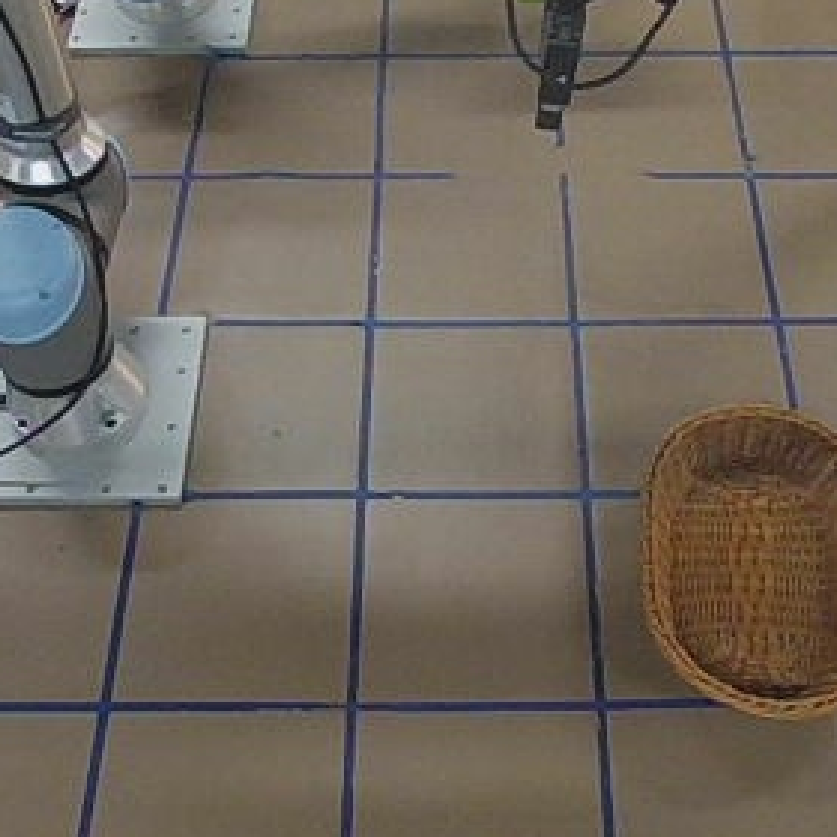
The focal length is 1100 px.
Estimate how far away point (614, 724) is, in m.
1.053
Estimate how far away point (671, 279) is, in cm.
133.3
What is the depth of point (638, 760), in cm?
103.4
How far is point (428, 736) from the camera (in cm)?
105.0
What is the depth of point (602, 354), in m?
1.273
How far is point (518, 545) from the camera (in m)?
1.152
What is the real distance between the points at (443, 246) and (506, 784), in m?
0.683
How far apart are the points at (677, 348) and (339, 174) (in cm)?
50.2
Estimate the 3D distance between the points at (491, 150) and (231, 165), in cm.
33.9
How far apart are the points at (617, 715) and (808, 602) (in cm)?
22.7
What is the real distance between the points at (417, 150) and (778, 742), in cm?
89.1
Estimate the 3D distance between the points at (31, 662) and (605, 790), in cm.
57.2
